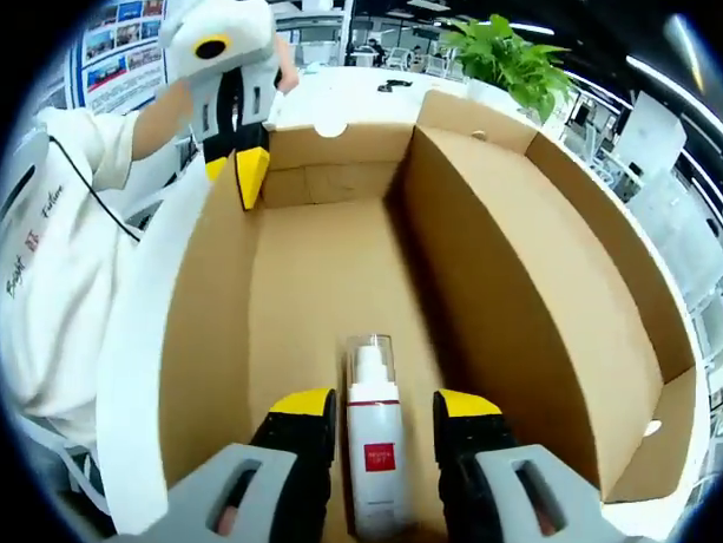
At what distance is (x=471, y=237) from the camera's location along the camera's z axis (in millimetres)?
140

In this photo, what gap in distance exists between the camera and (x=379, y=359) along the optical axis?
0.128 metres

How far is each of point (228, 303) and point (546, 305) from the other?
0.553 ft

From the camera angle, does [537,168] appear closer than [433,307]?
No

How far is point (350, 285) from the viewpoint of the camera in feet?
0.627

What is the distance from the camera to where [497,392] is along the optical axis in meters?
0.115

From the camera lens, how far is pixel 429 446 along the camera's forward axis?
12.0 centimetres

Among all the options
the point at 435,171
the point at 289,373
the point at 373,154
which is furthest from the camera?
the point at 373,154

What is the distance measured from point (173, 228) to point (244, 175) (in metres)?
0.157

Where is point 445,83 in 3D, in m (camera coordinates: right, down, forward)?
(0.440, -1.049, 1.022)

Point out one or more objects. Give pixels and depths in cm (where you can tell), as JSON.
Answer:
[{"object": "white pump bottle", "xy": [374, 452], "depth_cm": 9.8}, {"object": "leafy potted plant", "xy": [506, 65]}]

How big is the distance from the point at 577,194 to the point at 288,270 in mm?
280

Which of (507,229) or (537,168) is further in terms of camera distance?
(537,168)

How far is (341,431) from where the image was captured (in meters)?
0.127

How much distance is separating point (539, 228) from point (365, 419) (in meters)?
0.149

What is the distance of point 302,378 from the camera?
5.74 inches

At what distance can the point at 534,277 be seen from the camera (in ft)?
0.311

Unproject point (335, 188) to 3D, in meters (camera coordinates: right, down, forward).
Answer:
(-0.026, -0.081, 0.232)
